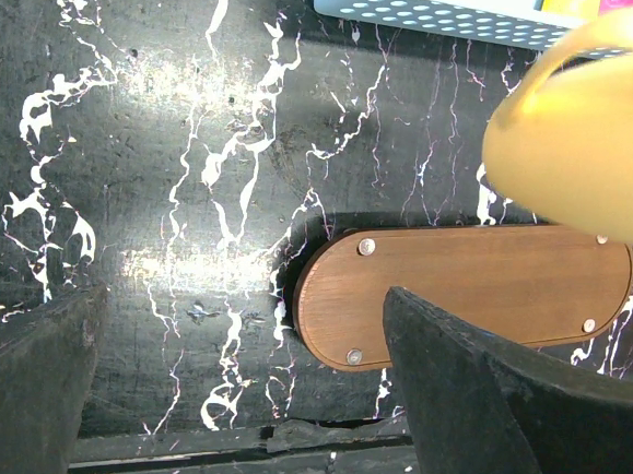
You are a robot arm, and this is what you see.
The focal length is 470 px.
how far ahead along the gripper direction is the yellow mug approximately 5.1 centimetres
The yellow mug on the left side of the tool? no
